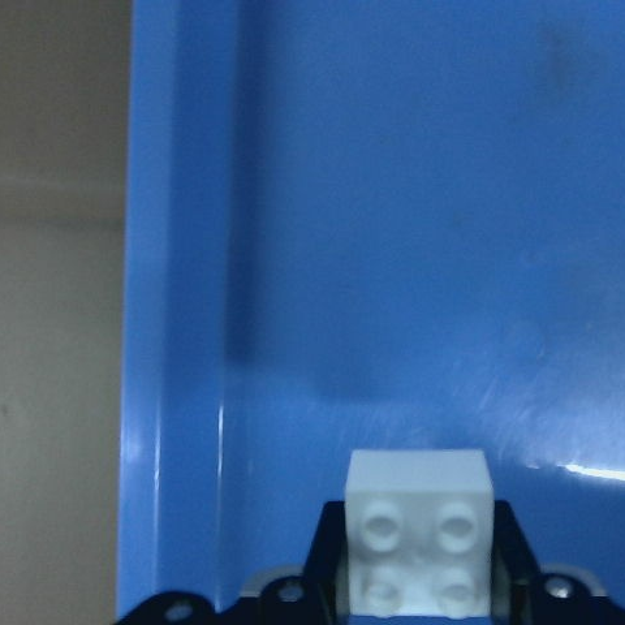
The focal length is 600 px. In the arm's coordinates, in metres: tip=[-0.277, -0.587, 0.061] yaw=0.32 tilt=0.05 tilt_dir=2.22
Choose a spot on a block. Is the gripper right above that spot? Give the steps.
Block: at (419, 507)
Spot straight below the gripper: (420, 531)
Offset right in the image ≈ -0.001 m
Offset up in the image ≈ 0.018 m
Image right, in the arm's axes = (cos(yaw), sin(yaw)) = (cos(0.32), sin(0.32)) = (0.949, 0.315)
Image up, in the arm's axes = (-sin(yaw), cos(yaw)) = (-0.315, 0.949)
Move = offset right × image right + offset up × image up = -0.001 × (0.949, 0.315) + 0.018 × (-0.315, 0.949) = (-0.007, 0.017) m
Goal = tip + move = (-0.277, -0.587) + (-0.007, 0.017) = (-0.284, -0.570) m
Distance to move = √((-0.007)² + 0.017²) = 0.018 m
Lined up (within 0.02 m)? 0.018 < 0.02, so yes
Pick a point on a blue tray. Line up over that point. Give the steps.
Blue tray: at (426, 224)
Spot straight below the gripper: (420, 531)
Offset right in the image ≈ 0.006 m
Offset up in the image ≈ 0.085 m
Image right, in the arm's axes = (cos(yaw), sin(yaw)) = (cos(0.32), sin(0.32)) = (0.949, 0.315)
Image up, in the arm's axes = (-sin(yaw), cos(yaw)) = (-0.315, 0.949)
Move = offset right × image right + offset up × image up = 0.006 × (0.949, 0.315) + 0.085 × (-0.315, 0.949) = (-0.021, 0.083) m
Goal = tip + move = (-0.277, -0.587) + (-0.021, 0.083) = (-0.298, -0.504) m
Distance to move = √((-0.021)² + 0.083²) = 0.086 m
Lined up to begin with (within 0.02 m)? 0.086 ≥ 0.02, so no
